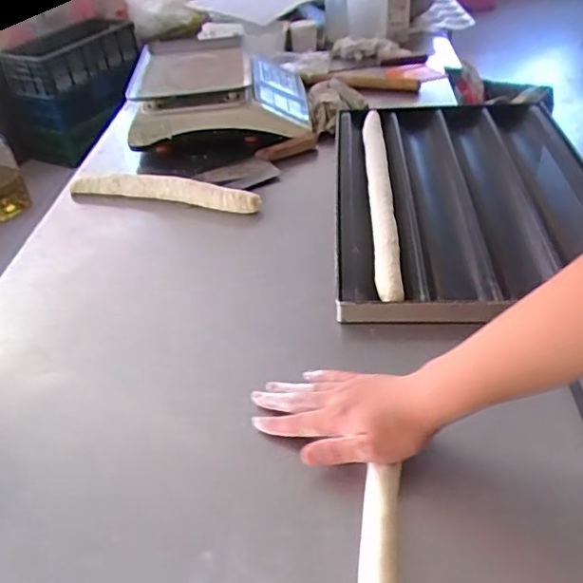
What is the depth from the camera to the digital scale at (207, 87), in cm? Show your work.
Edges: (125, 97), (303, 84)
Real size parallel to the image plane ~ 36.5 cm
Apparent size = sqrt((303 - 125)**2 + (97 - 84)**2) = 178 px
Focal length ~ 580 px
Depth = focal length * real size / apparent size = 580 * 36.5 / 178 = 118.9 cm
